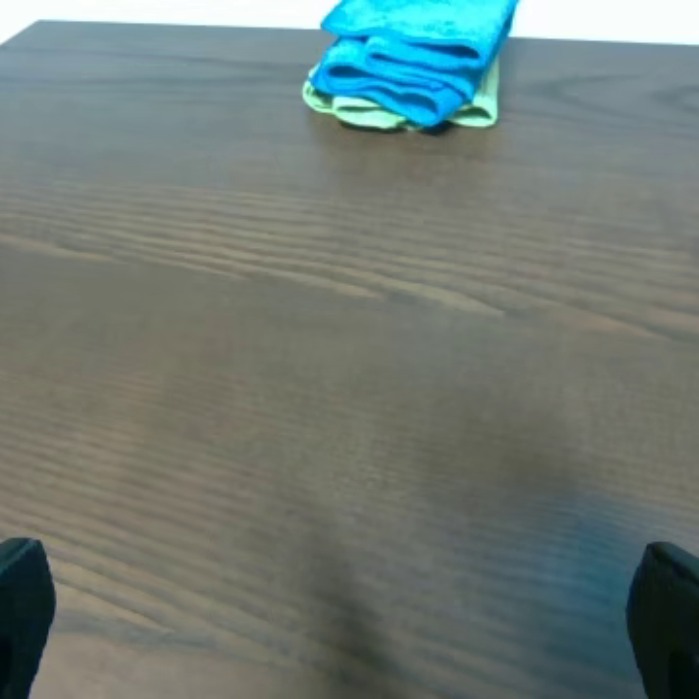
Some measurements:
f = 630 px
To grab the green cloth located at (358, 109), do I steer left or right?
Right.
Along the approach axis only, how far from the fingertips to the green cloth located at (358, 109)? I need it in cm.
39.5 cm.
